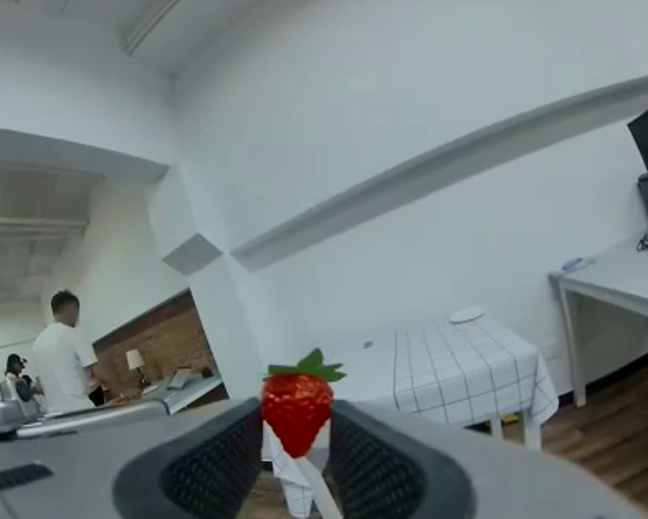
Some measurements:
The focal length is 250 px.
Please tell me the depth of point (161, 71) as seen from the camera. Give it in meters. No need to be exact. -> ~1.6 metres.
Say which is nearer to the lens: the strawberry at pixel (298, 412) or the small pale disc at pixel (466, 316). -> The strawberry.
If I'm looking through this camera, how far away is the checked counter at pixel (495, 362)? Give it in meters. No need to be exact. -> ~0.5 metres.
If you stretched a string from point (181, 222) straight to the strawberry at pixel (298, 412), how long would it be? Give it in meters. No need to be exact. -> ~1.5 metres.
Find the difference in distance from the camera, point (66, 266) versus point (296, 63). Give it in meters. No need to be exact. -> ~1.4 metres.
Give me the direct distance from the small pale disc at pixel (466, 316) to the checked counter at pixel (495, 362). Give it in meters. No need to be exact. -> ~0.4 metres.
